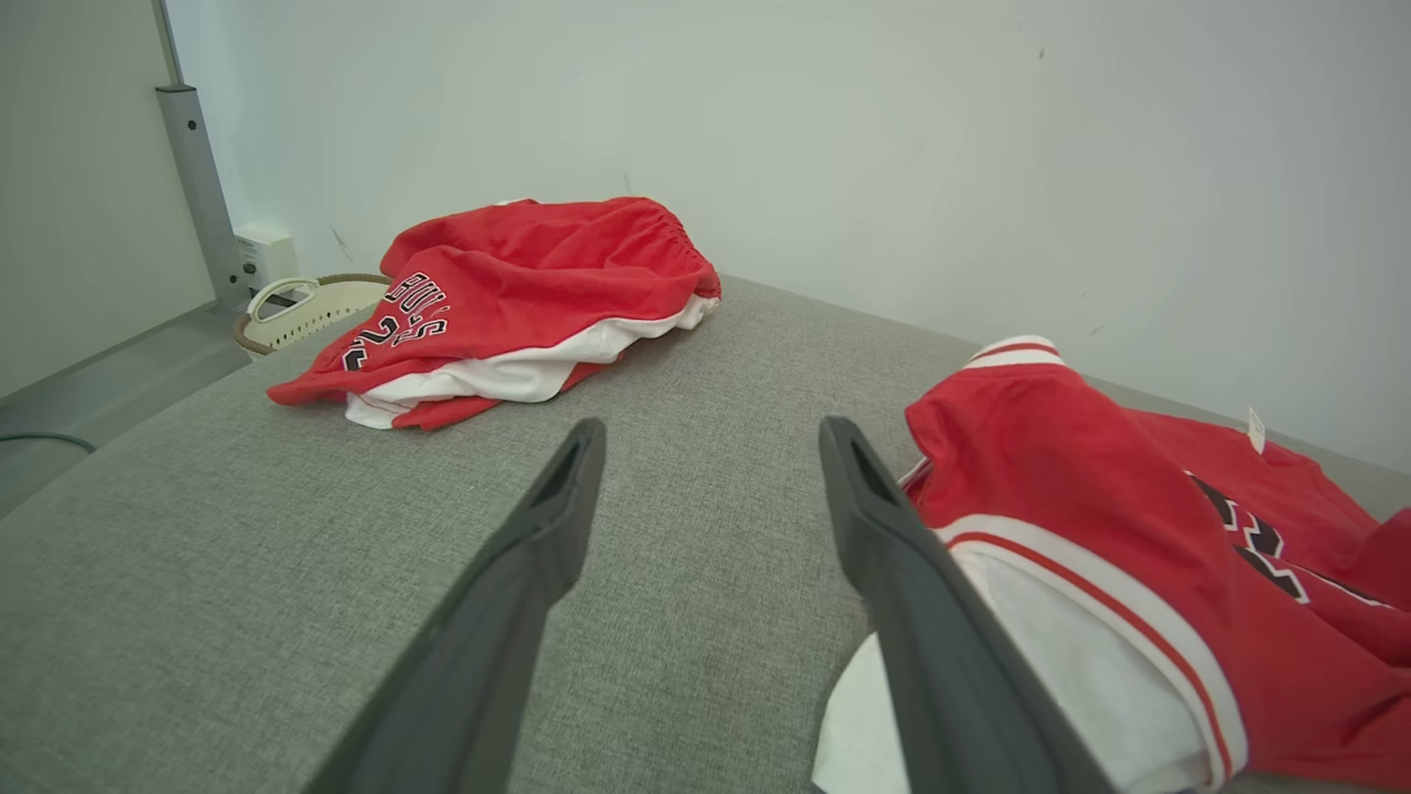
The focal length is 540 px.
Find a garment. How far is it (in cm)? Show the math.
Position in the image: (536, 285)
Endpoints: (322, 352), (703, 256)
Apparent span = √((703 - 322)² + (352 - 256)²) = 393 px
Real span ≈ 21.9 cm
Distance from the camera = focal length · real span / apparent span = 540 · 21.9 / 393 = 30.1 cm
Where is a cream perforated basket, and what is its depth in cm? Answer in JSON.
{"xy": [345, 293], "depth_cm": 74.2}
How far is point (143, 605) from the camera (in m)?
0.174
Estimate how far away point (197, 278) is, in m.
0.702
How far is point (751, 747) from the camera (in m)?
0.166
